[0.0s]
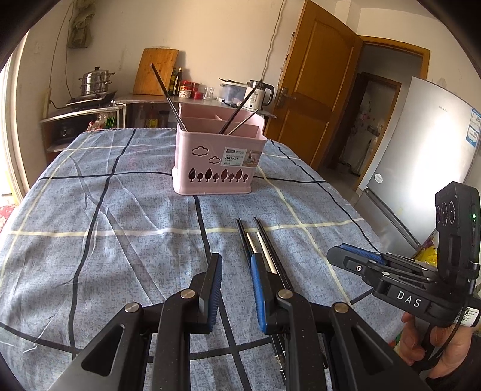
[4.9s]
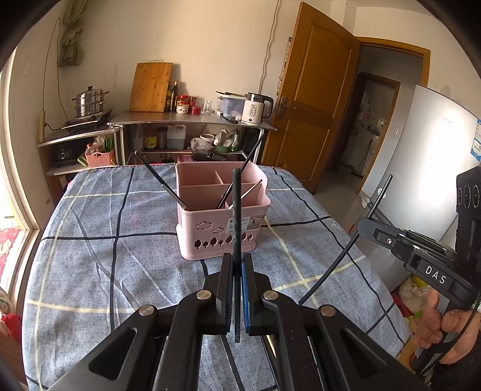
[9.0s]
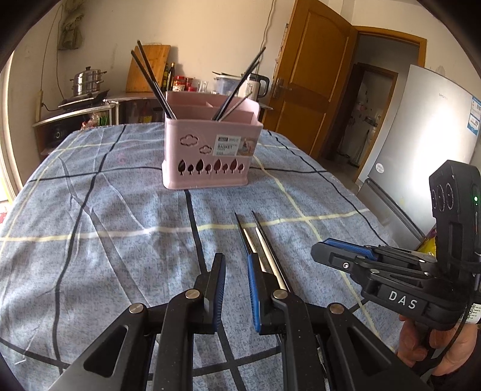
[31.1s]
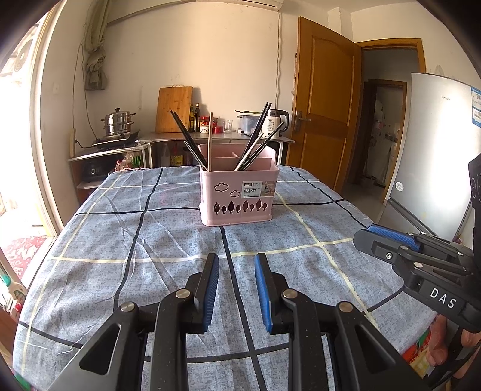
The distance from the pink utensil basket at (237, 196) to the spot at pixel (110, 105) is 69.9 inches.
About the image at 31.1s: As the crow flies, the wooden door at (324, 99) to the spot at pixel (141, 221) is 67.6 inches.
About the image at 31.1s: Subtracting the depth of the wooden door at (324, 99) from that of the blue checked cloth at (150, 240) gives -40.0 inches.
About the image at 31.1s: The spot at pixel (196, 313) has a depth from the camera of 2.7 inches.
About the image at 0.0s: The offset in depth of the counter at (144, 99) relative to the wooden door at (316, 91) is -13.4 inches.
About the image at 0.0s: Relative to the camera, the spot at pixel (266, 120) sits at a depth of 56.3 inches.
